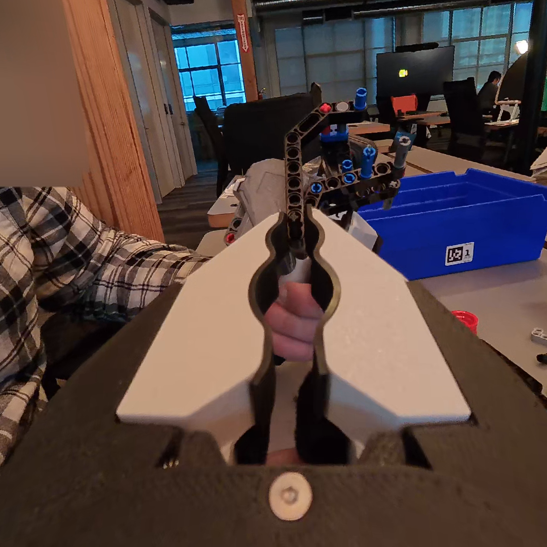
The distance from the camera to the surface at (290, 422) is 31.0 centimetres.
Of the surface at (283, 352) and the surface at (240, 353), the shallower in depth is the surface at (240, 353).
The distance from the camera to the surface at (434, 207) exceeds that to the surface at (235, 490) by 58.9 centimetres.
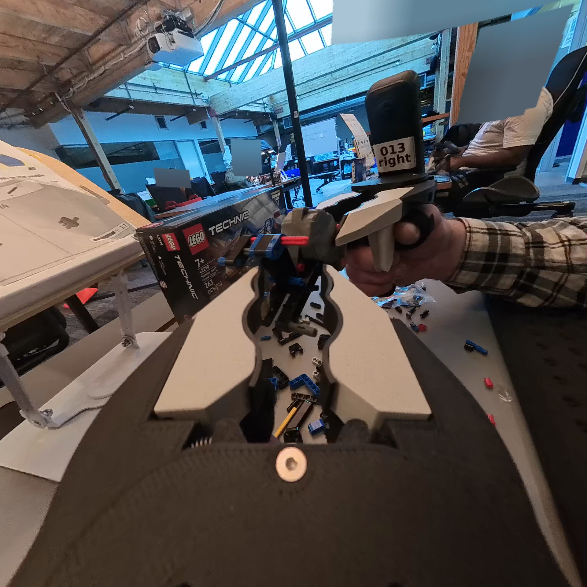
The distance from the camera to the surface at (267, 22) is 489.7 centimetres.
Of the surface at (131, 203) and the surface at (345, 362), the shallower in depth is the surface at (345, 362).
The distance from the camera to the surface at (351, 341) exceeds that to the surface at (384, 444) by 2.1 centimetres.
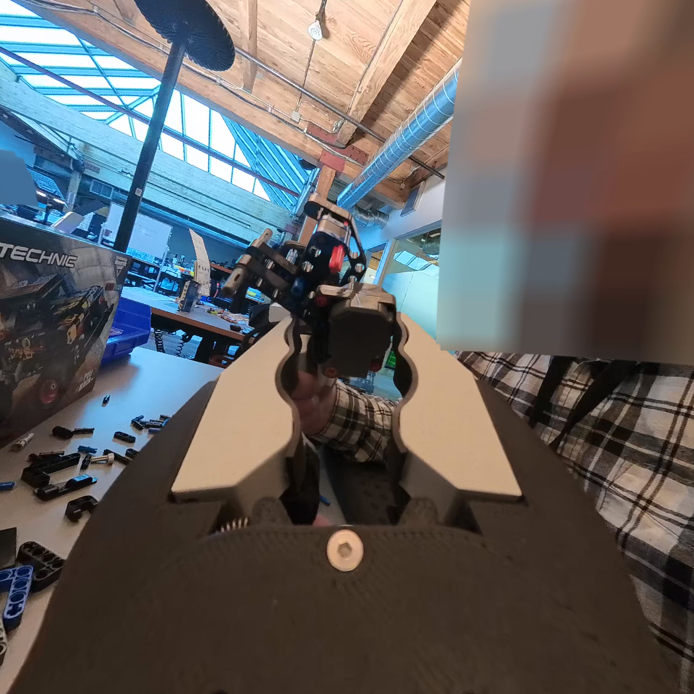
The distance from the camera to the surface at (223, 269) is 268.1 centimetres.
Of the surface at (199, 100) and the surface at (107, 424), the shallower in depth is the surface at (107, 424).
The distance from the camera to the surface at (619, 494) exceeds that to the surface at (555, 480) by 14.5 centimetres.
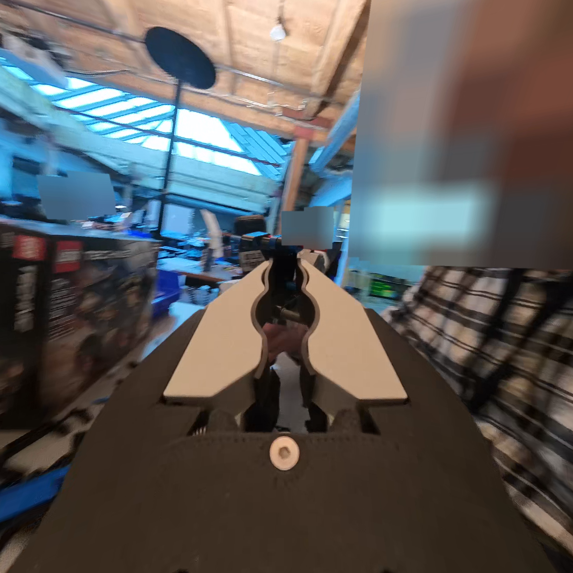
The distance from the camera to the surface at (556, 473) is 18.4 centimetres.
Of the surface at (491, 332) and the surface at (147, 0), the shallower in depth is the surface at (491, 332).
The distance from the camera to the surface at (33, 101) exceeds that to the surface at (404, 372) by 471.4 centimetres.
